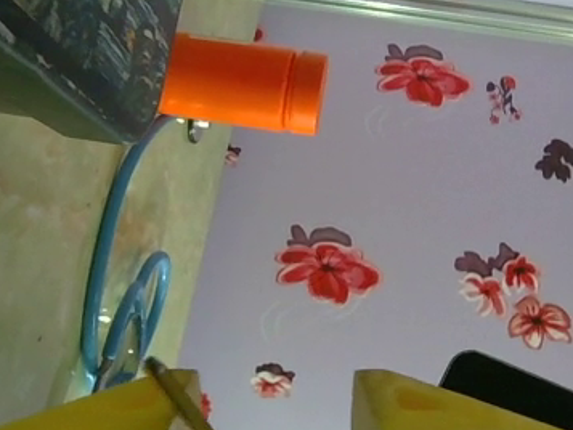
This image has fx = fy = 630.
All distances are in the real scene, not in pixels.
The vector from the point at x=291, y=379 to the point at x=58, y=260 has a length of 44.1 centimetres.
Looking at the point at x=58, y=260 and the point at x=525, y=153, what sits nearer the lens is the point at x=58, y=260.
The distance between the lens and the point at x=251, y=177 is 76.9 centimetres.
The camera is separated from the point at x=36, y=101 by 9.9 centimetres.
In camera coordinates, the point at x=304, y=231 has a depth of 74.9 centimetres.
